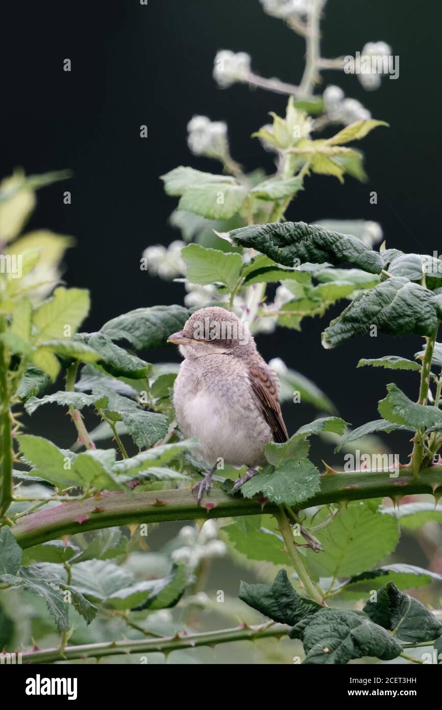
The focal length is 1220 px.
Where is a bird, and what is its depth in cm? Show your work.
Pixel: (225, 394)
Edge pixels: (207, 307), (243, 483)
Apparent size = √((243 - 207)² + (483 - 307)²) = 180 px
Physical size ≈ 10.0 cm
Distance from the camera = focal length · physical size / apparent size = 1220 · 10.0 / 180 = 67.8 cm
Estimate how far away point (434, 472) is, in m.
0.544
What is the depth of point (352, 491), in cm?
55.1
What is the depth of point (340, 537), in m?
0.593
